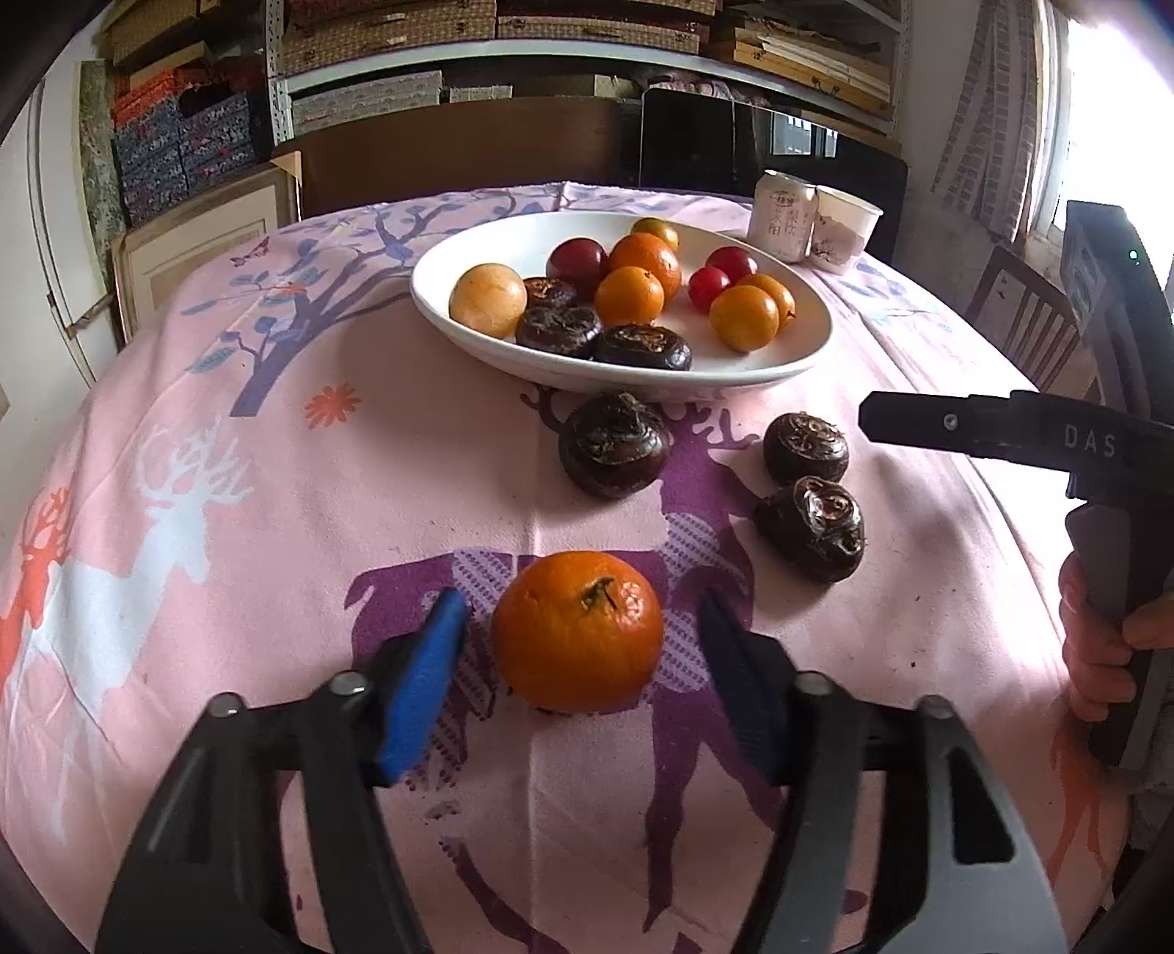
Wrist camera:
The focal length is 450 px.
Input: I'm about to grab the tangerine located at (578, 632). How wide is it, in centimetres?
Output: About 4.4 cm.
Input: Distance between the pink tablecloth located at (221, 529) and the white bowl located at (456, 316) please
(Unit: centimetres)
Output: About 14.5 cm.
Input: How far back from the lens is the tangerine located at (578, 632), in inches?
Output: About 3.9 in.
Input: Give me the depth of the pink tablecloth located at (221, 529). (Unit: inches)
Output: About 5.8 in.
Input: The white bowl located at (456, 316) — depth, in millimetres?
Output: About 195 mm.
